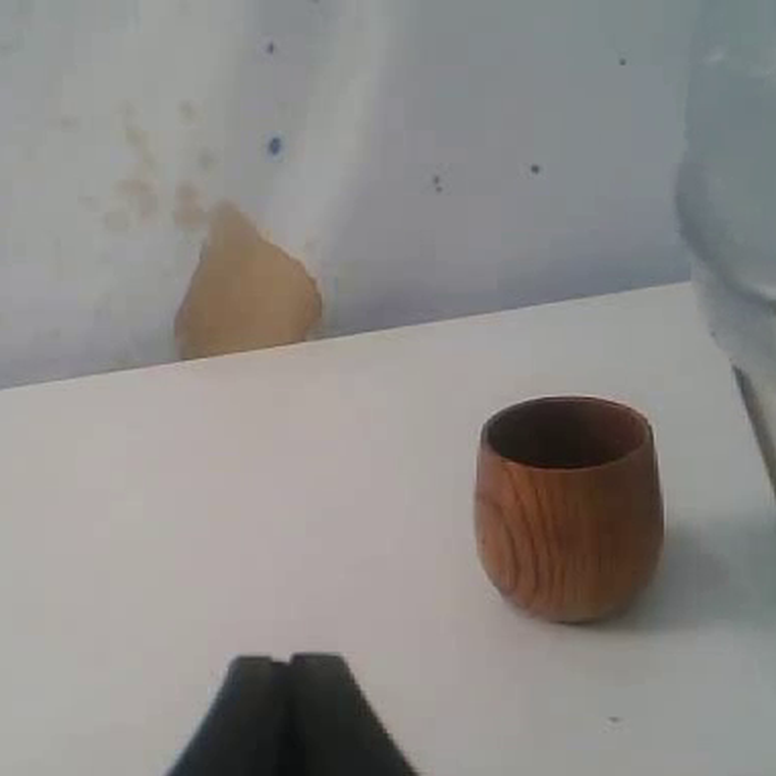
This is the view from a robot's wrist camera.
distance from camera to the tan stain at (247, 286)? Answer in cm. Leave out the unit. 74.7
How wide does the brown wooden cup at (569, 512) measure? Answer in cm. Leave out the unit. 7.1
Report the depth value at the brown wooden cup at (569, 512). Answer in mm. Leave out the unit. 378
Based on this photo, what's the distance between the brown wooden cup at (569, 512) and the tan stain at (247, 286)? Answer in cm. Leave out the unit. 41.7
